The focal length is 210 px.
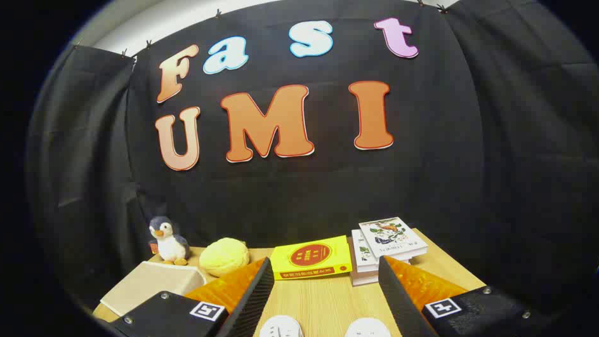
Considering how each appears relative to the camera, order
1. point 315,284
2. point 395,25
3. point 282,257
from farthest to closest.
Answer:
point 395,25 → point 282,257 → point 315,284

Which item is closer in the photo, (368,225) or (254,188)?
(368,225)

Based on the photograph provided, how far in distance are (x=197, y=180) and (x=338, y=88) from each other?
0.75 m

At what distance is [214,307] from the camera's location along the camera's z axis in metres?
0.07

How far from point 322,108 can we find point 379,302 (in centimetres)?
75.0

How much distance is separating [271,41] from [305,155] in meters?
0.61

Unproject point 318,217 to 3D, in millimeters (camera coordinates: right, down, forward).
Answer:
(75, 225, 812)

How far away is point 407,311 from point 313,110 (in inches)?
30.68

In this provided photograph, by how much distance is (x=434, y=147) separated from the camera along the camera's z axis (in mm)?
729

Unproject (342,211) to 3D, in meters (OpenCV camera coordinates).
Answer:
(0.168, 0.194, 0.799)

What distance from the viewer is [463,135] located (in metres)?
0.67

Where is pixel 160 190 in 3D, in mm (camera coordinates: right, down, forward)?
(-727, 122, 906)

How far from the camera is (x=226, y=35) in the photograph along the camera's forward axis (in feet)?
2.55

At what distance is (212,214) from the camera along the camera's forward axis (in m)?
0.87

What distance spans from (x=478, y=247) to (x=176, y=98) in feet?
5.69

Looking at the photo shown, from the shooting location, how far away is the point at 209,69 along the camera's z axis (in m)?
0.80

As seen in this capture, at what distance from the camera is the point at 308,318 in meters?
0.35

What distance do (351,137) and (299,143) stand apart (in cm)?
20.2

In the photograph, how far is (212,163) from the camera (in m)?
0.84

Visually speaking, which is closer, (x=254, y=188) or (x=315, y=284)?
(x=315, y=284)

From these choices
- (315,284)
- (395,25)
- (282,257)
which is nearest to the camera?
(315,284)

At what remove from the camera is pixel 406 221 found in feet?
2.53
